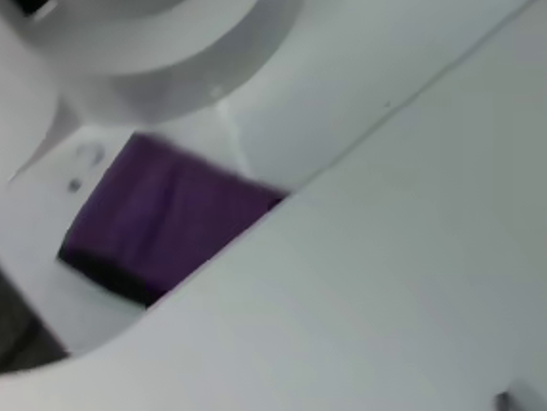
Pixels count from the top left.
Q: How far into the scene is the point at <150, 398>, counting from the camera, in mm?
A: 243 mm
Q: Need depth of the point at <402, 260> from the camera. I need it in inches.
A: 9.6 in
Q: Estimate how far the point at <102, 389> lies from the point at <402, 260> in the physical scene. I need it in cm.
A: 6.7 cm
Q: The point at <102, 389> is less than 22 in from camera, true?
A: yes
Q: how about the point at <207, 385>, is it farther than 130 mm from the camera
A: yes
